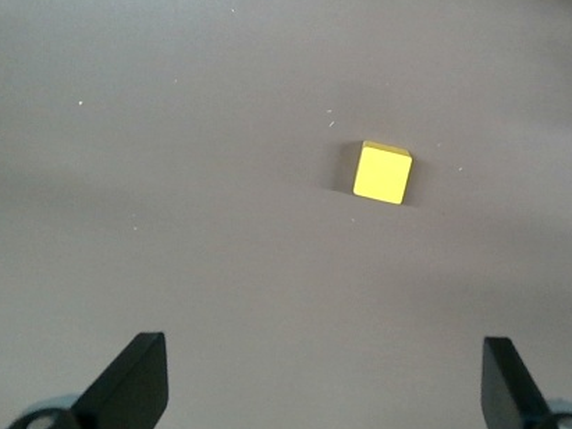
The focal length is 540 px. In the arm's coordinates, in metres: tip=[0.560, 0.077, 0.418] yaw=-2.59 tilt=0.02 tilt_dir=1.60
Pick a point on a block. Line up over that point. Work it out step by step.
Block: pixel (383, 173)
Going straight down, the gripper lands at: (354, 158)
Error right in the picture ≈ 0.030 m
Error up in the picture ≈ -0.009 m
Picture right, in the arm's axes = (cos(yaw), sin(yaw)) = (cos(-2.59), sin(-2.59)) = (-0.852, -0.524)
Picture up, in the arm's axes = (-sin(yaw), cos(yaw)) = (0.524, -0.852)
Move = error right * picture right + error up * picture up = 0.030 * (-0.852, -0.524) + (-0.009) * (0.524, -0.852) = (-0.030, -0.008) m
New position = tip + move = (0.560, 0.077) + (-0.030, -0.008) = (0.530, 0.069) m
Length of the move = sqrt((-0.030)^2 + (-0.008)^2) = 0.031 m
Lined up before the move (within 0.02 m)? 0.031 >= 0.02, so no
